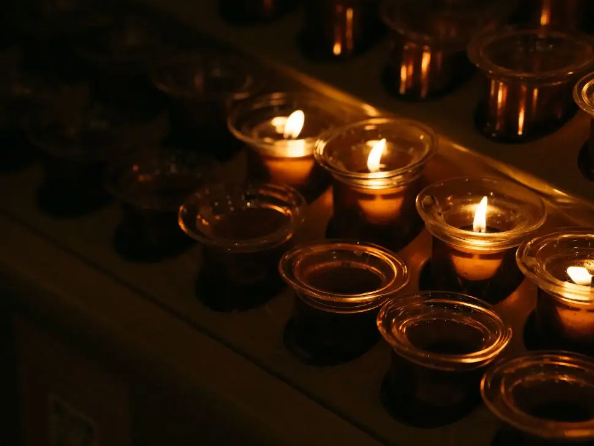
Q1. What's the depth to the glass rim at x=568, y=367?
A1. 0.626 m.

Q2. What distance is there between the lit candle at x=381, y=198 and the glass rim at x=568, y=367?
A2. Estimated: 0.134 m.

